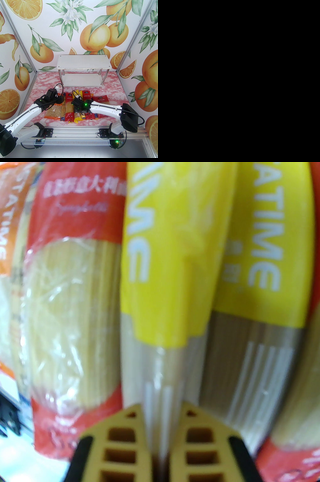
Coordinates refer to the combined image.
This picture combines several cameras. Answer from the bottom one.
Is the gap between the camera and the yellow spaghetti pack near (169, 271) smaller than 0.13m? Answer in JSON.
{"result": true}
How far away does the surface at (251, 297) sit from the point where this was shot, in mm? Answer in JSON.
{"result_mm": 91}
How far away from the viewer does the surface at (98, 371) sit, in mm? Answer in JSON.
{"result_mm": 119}
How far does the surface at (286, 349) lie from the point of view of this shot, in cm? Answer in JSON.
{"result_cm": 8.7}
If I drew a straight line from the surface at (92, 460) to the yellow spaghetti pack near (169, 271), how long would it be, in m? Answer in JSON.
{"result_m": 0.060}
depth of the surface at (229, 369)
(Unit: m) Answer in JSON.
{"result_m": 0.102}
